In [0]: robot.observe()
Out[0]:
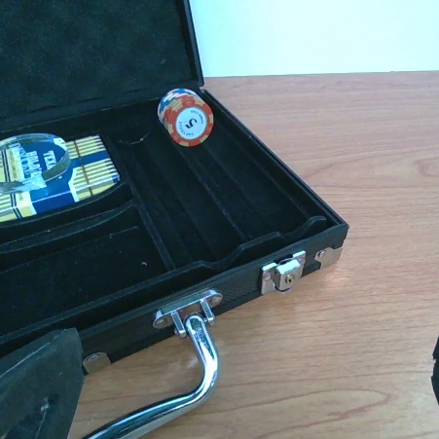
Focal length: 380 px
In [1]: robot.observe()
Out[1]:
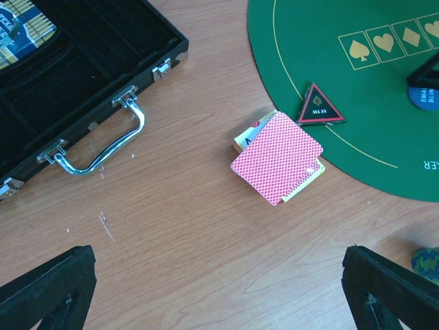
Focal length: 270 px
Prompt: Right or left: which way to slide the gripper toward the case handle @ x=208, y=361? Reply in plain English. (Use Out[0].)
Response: The lateral correction needed for the case handle @ x=208, y=361 is to the left.

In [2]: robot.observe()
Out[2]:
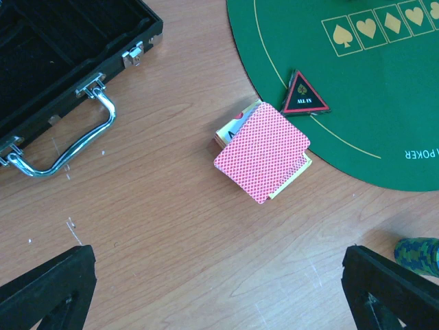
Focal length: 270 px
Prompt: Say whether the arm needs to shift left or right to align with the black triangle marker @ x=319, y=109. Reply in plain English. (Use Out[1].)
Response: Relative to my fingers, the black triangle marker @ x=319, y=109 is on my right.

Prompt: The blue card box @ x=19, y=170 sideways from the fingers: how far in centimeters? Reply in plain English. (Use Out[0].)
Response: The left/right gap between the gripper fingers and the blue card box @ x=19, y=170 measures 16.0 centimeters to the left.

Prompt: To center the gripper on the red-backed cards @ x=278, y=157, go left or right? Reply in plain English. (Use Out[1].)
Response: The red-backed cards @ x=278, y=157 is positioned to the gripper's right.

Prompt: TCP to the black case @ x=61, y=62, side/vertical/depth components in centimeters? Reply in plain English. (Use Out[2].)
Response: Using the gripper's own axes, the move from the fingertips to the black case @ x=61, y=62 is 15.8 centimeters to the left, 5.4 centimeters up and 21.2 centimeters forward.

